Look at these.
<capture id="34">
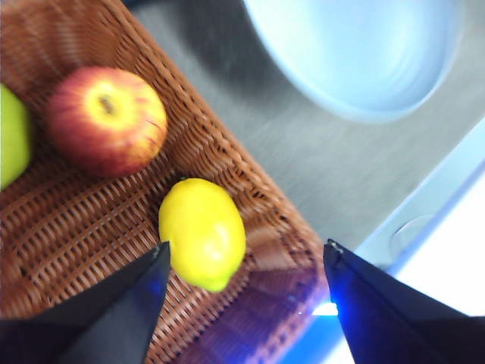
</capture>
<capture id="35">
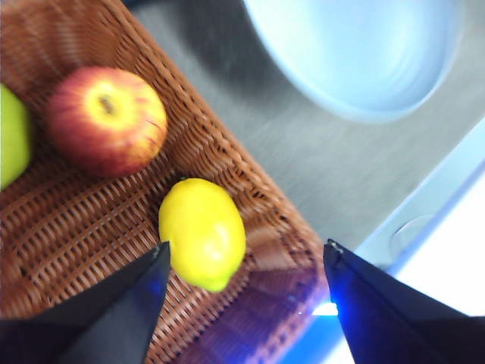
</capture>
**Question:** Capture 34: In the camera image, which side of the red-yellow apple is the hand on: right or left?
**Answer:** Right

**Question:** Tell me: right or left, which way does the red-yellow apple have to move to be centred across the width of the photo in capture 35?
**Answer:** Right

